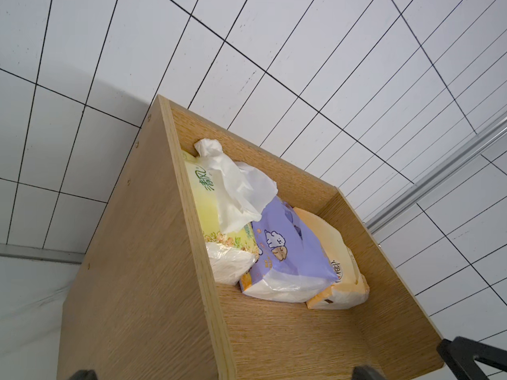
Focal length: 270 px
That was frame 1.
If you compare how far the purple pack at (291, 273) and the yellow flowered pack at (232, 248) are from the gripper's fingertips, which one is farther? The purple pack
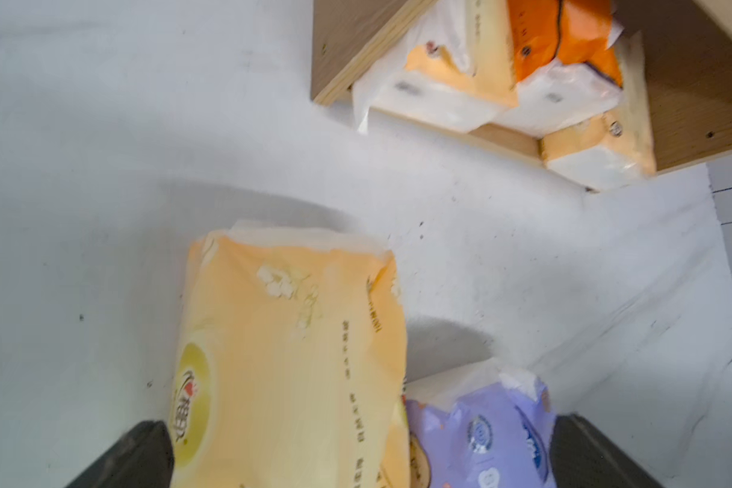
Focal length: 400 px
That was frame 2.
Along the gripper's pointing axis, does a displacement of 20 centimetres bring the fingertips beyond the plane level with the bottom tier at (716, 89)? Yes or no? No
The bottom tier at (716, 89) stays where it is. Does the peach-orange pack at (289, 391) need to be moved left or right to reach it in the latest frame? Right
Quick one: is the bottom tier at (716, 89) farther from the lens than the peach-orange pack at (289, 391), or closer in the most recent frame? Farther
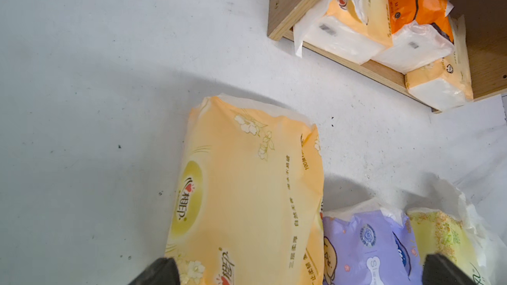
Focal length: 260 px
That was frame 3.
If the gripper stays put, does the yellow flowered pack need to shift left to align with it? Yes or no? No
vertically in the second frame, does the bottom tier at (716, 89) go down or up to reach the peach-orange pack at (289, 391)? Down
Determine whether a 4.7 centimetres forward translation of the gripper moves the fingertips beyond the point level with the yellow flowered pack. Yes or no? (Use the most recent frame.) Yes
